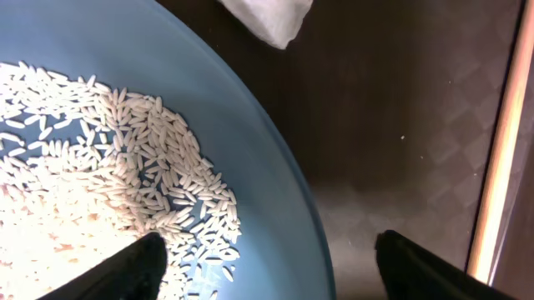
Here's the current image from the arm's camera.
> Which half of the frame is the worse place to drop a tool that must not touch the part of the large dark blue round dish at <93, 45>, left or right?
left
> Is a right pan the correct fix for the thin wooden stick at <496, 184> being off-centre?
yes
